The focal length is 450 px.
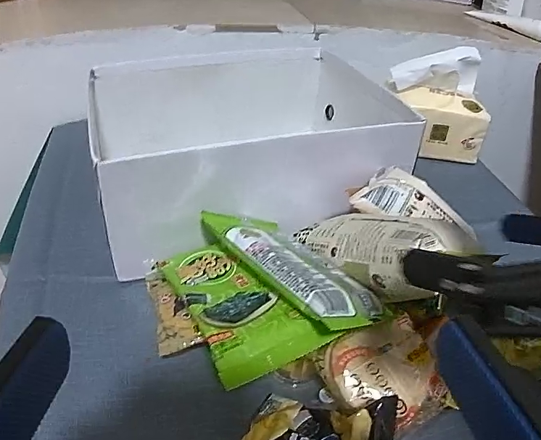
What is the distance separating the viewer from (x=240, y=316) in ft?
0.89

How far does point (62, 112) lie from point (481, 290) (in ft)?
1.90

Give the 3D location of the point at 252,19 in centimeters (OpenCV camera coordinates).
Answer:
(-2.5, -28.4, 58.8)

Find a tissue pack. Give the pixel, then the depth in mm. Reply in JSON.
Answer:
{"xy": [447, 116], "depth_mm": 523}

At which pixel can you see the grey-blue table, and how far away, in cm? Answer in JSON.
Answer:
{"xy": [91, 421], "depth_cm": 26.6}

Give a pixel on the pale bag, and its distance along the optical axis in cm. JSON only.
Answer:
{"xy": [367, 247], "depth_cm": 30.6}

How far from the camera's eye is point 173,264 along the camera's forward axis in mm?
339

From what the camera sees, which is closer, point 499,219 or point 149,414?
point 149,414

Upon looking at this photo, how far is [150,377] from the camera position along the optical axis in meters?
0.30

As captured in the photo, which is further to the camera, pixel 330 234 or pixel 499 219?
pixel 499 219

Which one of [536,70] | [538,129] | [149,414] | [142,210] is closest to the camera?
[149,414]

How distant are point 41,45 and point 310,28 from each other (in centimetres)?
37.1

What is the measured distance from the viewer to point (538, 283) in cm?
15.8

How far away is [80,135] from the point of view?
1.807ft

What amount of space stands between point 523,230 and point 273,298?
17.1 centimetres

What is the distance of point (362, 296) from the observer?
28.0 centimetres

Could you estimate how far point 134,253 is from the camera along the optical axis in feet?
1.16

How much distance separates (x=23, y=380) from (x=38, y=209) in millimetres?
401

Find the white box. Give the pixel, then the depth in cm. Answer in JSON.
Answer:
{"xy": [258, 152], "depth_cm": 33.9}

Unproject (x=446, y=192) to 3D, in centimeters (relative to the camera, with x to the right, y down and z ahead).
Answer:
(21.3, -3.1, 51.1)

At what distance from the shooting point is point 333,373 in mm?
277
